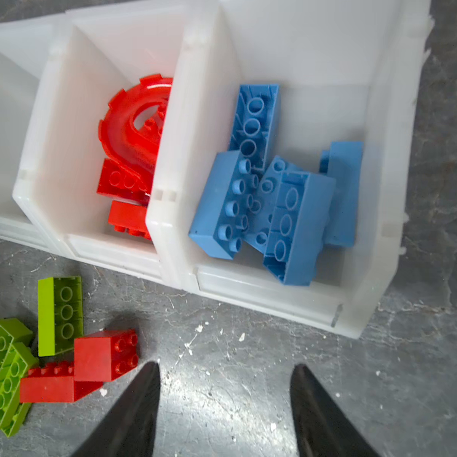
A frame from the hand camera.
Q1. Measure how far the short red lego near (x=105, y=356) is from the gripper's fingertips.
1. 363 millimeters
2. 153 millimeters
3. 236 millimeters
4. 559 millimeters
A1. 2. 153 millimeters

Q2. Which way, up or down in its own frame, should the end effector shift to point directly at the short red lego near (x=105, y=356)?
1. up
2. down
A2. 2. down

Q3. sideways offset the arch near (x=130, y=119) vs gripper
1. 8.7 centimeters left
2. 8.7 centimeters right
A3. 1. 8.7 centimeters left

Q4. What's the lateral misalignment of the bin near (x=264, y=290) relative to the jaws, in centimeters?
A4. 2.0 centimeters right

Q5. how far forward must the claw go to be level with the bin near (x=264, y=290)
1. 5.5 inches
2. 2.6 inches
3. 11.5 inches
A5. 2. 2.6 inches

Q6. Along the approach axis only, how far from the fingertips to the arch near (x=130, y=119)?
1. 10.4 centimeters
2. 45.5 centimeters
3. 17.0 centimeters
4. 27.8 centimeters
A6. 3. 17.0 centimeters

